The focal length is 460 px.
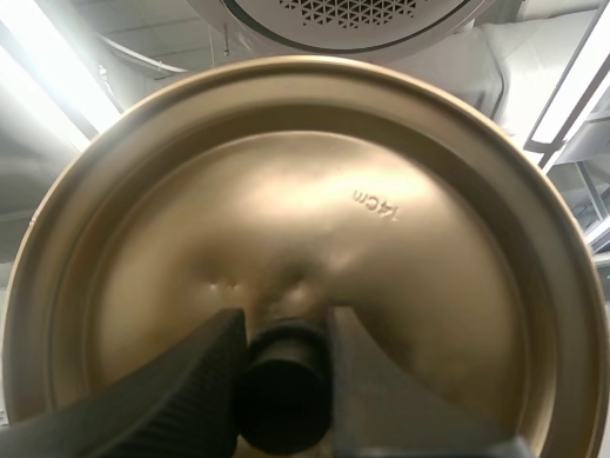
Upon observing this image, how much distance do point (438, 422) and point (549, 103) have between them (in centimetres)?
213.2

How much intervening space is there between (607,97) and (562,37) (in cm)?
36.5

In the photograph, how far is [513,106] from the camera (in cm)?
200.9

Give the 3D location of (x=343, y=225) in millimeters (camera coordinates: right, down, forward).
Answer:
(12, -1, 144)

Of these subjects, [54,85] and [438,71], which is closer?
[54,85]

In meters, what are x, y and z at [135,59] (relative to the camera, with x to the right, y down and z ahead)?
(-0.777, -0.781, 2.139)

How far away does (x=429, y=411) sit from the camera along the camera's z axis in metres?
0.07

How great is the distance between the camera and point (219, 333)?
10.9 cm

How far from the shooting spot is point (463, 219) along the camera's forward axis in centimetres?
14.1

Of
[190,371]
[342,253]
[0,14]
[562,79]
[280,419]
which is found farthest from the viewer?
[562,79]

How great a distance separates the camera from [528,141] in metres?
2.13

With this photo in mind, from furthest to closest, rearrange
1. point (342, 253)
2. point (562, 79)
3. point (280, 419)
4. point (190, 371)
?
point (562, 79)
point (342, 253)
point (280, 419)
point (190, 371)

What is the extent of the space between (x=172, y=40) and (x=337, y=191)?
2279 millimetres

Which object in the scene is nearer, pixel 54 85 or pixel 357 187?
pixel 357 187

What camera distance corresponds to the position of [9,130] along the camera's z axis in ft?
6.29

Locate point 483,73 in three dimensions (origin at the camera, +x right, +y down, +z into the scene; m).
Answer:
(0.759, -0.660, 1.873)

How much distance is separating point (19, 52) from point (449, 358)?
1.59m

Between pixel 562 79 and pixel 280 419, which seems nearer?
pixel 280 419

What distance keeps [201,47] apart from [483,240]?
2314mm

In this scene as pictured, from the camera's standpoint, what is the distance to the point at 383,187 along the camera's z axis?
0.14m

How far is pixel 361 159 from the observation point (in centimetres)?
14.5

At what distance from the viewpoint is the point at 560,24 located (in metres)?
1.98

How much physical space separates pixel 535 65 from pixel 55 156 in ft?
7.03
